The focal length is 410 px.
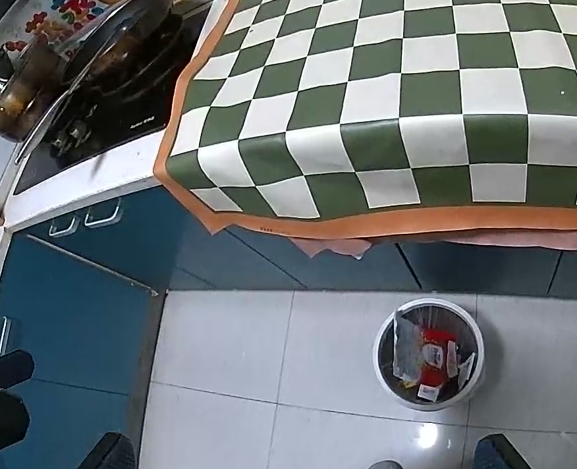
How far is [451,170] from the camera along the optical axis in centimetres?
48.1

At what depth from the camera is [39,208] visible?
0.878 m

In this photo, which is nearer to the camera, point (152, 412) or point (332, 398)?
point (332, 398)

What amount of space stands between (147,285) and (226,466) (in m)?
0.732

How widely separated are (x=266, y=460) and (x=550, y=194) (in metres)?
1.092

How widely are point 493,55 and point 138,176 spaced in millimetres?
578

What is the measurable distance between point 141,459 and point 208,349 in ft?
1.780

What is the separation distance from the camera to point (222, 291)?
1.475 m

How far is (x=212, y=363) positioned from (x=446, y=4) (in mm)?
1277

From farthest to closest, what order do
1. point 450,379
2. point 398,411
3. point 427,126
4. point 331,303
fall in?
point 331,303 → point 398,411 → point 450,379 → point 427,126

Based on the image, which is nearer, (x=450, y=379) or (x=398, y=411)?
(x=450, y=379)

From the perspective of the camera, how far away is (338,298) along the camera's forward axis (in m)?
1.246

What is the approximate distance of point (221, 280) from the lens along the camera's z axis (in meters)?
1.277

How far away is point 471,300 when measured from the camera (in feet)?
3.447

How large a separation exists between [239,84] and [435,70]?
305 millimetres

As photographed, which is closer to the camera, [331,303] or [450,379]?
[450,379]

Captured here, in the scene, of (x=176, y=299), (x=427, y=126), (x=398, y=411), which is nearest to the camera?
(x=427, y=126)

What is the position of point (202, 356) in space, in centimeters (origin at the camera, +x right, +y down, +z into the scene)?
(-31.4, 42.9, 139.9)

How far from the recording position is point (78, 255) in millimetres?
1195

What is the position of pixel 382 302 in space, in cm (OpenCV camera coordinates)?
(27.8, 19.7, 117.3)

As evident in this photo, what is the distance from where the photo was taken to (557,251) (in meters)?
0.638

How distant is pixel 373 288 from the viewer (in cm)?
109.5

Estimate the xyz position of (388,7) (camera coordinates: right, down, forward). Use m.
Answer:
(0.149, -0.366, 0.558)
